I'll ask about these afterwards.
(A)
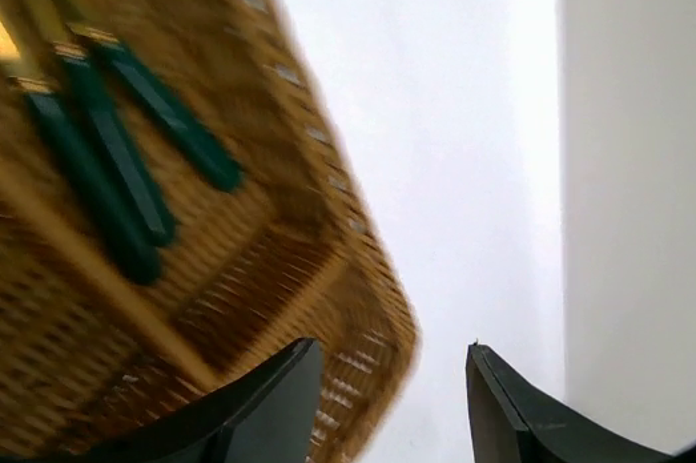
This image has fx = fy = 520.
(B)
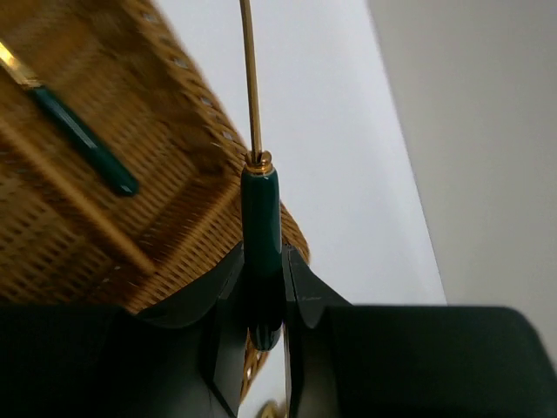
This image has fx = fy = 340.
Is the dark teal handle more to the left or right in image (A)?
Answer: left
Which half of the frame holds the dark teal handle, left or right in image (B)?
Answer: left
